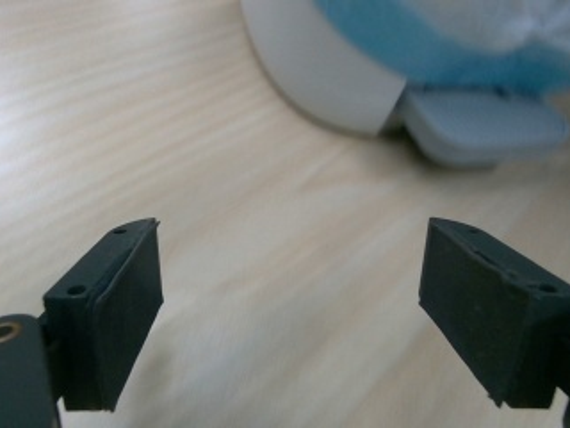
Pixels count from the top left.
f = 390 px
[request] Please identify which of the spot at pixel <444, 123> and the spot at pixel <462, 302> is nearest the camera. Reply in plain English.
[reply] I'd say the spot at pixel <462, 302>.
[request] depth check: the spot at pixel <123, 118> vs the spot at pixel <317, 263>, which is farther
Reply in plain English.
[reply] The spot at pixel <123, 118> is more distant.
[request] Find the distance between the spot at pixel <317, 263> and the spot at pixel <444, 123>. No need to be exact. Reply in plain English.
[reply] Approximately 0.08 meters.
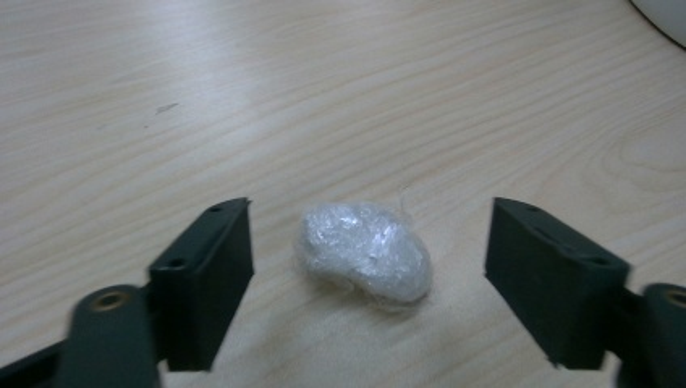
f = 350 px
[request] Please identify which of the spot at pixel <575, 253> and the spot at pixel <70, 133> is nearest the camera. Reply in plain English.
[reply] I'd say the spot at pixel <575, 253>.
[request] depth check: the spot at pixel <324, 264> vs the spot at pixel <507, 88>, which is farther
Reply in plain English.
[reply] The spot at pixel <507, 88> is more distant.
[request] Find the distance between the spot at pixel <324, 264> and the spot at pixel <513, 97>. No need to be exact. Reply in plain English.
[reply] Approximately 0.14 meters.
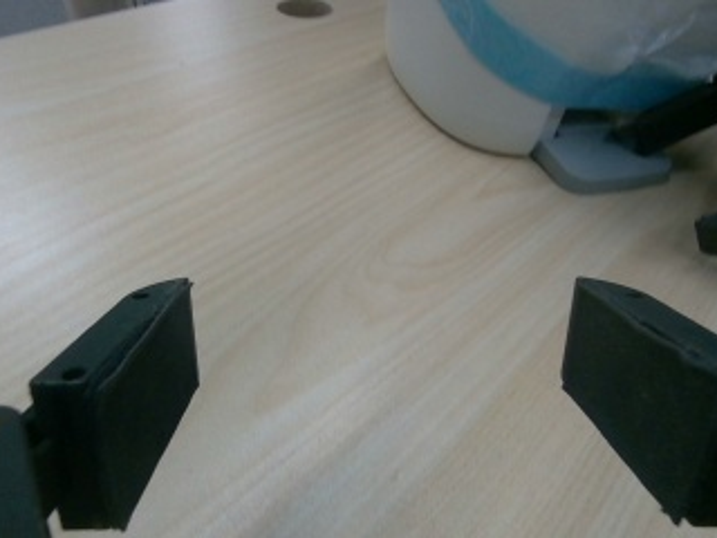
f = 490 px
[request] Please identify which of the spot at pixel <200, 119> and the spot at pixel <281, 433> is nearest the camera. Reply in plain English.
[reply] I'd say the spot at pixel <281, 433>.
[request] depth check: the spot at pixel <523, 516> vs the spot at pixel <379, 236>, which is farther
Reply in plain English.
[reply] The spot at pixel <379, 236> is more distant.
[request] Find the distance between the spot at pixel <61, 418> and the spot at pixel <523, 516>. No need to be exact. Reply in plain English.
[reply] Approximately 0.14 meters.
